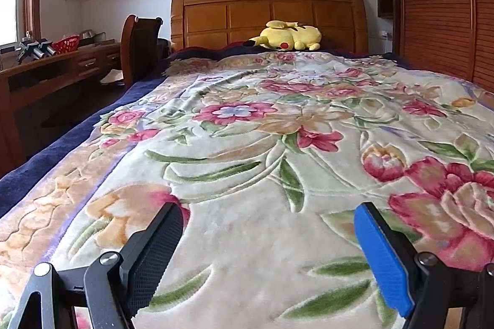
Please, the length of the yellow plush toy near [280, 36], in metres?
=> I'd guess 0.371 metres.
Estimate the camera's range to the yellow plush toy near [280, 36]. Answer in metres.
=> About 1.498 metres from the camera.
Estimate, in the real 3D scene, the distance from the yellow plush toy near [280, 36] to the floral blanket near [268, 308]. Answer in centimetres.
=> Close to 152.6 centimetres.
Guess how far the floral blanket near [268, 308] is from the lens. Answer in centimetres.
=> 18.0 centimetres, roughly.
